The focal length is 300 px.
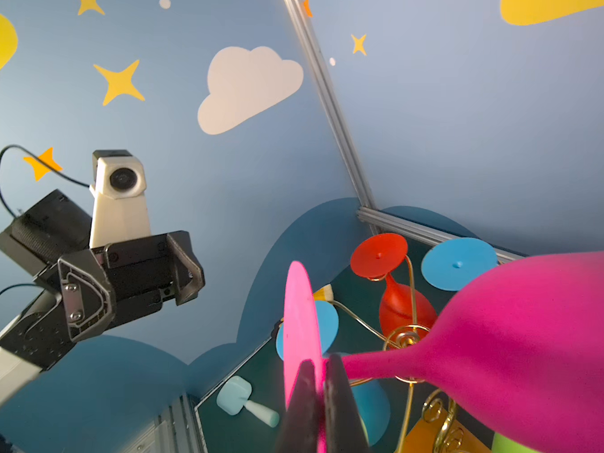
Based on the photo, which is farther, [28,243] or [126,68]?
[126,68]

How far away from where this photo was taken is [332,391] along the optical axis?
7.9 cm

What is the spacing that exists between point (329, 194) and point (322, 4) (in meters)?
0.47

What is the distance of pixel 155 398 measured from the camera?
0.83 m

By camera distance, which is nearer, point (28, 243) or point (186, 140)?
point (28, 243)

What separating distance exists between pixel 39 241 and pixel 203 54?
0.54 metres

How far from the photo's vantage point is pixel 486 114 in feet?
1.69

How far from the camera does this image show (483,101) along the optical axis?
19.87 inches

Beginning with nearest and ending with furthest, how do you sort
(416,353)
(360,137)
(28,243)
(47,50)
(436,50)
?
(416,353) < (28,243) < (436,50) < (47,50) < (360,137)

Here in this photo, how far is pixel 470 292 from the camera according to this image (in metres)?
0.13

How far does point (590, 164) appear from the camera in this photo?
43.0 cm

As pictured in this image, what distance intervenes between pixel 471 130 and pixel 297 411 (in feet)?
2.03

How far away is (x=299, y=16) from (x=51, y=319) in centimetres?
76.8

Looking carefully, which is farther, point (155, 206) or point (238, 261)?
point (238, 261)

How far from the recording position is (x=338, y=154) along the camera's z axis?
36.29 inches

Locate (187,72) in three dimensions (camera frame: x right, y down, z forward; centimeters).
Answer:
(-26.1, -33.5, 68.1)

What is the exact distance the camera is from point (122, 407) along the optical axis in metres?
0.80

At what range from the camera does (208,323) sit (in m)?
0.85

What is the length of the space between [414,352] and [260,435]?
66.9 centimetres

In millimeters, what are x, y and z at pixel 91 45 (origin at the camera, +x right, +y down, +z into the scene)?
(-419, -340, 594)

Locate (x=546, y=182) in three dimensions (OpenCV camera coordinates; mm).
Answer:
(422, -71, 498)

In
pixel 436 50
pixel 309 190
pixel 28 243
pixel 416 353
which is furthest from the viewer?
pixel 309 190

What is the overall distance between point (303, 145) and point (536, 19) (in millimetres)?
574
